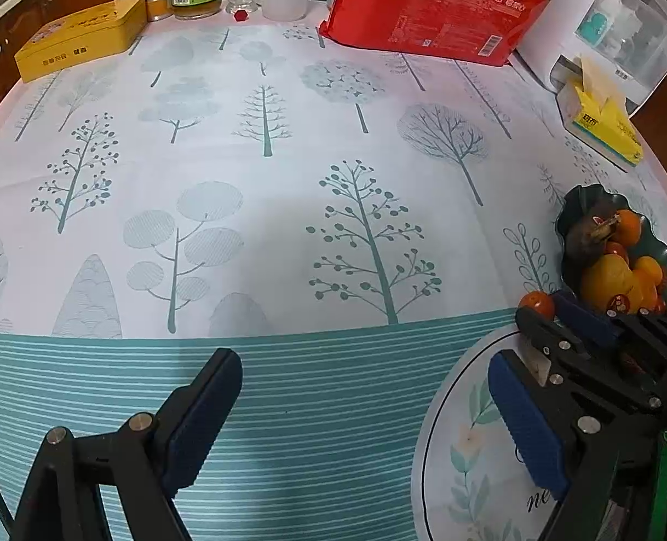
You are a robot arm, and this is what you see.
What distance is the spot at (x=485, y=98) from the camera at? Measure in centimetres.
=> ~33.3 cm
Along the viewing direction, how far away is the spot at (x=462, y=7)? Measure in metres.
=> ~0.279 m
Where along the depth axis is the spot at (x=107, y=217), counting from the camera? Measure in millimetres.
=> ~192 mm
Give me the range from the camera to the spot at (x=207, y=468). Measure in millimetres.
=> ~142 mm
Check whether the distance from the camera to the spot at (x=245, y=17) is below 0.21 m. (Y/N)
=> N
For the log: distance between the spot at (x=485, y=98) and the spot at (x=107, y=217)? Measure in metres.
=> ~0.400 m
